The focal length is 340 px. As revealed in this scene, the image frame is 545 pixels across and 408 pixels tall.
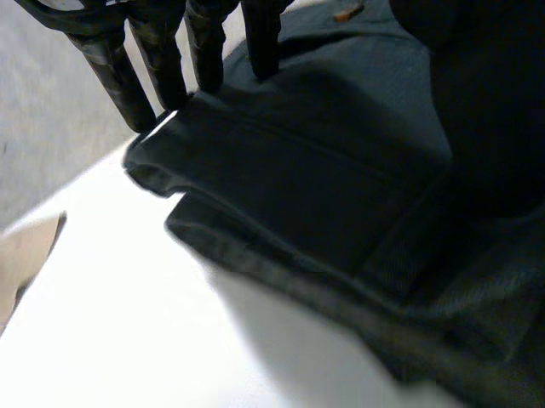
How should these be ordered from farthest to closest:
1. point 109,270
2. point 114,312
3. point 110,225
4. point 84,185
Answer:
point 84,185 → point 110,225 → point 109,270 → point 114,312

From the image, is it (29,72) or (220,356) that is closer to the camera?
(220,356)

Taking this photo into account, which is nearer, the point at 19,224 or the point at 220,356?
the point at 220,356

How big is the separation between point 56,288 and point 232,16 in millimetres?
577

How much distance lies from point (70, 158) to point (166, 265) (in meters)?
0.470

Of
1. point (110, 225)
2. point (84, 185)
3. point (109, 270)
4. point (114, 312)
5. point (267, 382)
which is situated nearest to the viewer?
point (267, 382)

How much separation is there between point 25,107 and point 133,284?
475 millimetres

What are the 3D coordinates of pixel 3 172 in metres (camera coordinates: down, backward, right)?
(-0.057, -0.538, -0.438)

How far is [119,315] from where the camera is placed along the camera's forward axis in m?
0.206

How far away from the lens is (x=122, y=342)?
186 millimetres

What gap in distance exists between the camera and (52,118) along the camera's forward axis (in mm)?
548

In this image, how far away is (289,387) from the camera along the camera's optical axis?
0.415 ft

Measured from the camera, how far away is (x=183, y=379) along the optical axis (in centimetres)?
14.9

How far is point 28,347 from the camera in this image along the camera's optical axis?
226 mm

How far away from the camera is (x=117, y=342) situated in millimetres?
189

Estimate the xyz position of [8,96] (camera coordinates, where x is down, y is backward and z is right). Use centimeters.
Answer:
(-17.1, -51.2, -40.8)

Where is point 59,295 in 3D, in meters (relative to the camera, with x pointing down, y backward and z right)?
(0.070, -0.262, -0.169)

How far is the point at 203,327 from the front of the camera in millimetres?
166

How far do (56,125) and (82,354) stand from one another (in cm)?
49.2

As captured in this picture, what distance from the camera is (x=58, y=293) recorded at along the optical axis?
265 mm

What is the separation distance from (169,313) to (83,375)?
0.056m

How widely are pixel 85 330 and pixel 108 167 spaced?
0.373 m

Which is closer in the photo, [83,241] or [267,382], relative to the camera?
[267,382]
